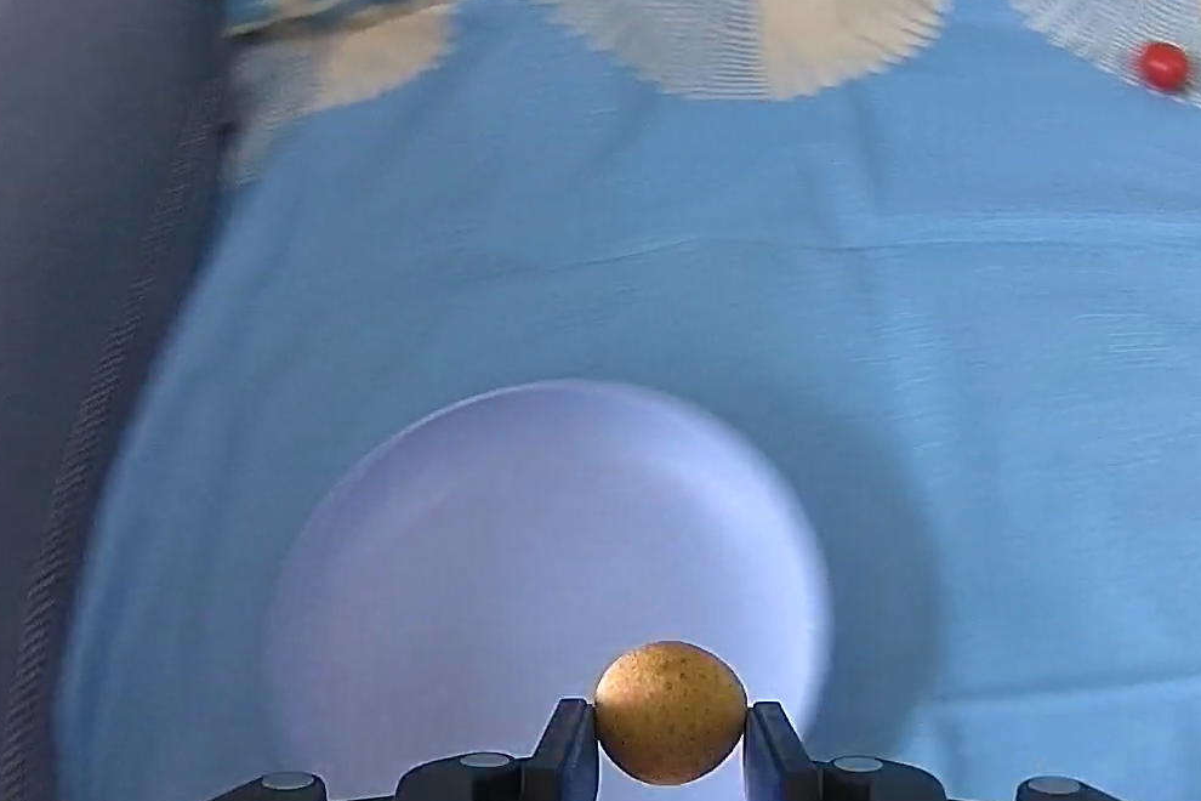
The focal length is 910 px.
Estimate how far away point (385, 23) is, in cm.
49.4
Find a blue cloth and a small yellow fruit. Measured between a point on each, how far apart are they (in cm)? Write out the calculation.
Blue cloth: pixel (986, 293), depth: about 38.9 cm
Small yellow fruit: pixel (670, 709), depth: about 13.0 cm
Gap in the image plane: about 19.2 cm
Depth gap = 38.9 - 13.0 = 25.9 cm
Straight-line distance = sqrt(gap in the image plane^2 + depth gap^2) = sqrt(19.2^2 + 25.9^2) = 32.2 cm
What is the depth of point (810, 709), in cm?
31.2
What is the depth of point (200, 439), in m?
0.39
